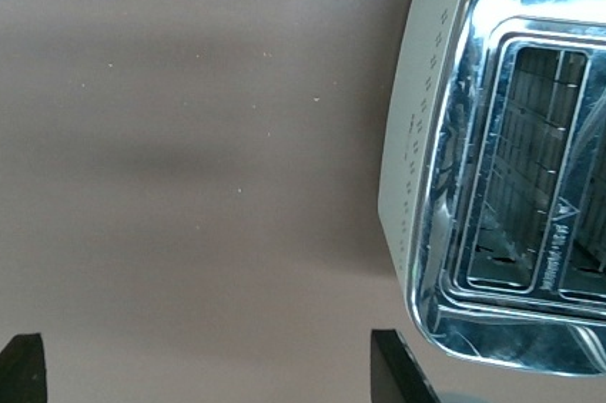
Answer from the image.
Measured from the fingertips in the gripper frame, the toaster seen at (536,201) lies 18.0 centimetres to the right, 0.7 centimetres up and 15.0 centimetres forward.
